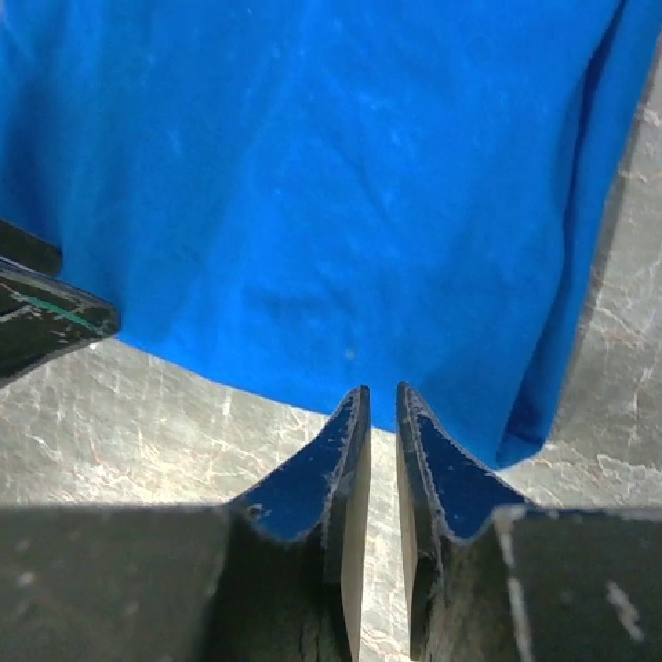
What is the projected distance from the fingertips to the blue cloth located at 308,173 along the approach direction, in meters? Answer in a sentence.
The gripper's remaining advance to be level with the blue cloth located at 308,173 is 0.088 m.
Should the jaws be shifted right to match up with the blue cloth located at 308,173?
no
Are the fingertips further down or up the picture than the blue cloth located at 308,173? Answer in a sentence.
In the picture, the fingertips appear further down.
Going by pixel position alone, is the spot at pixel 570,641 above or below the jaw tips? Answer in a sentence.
In the photo, the spot at pixel 570,641 is below the jaw tips.
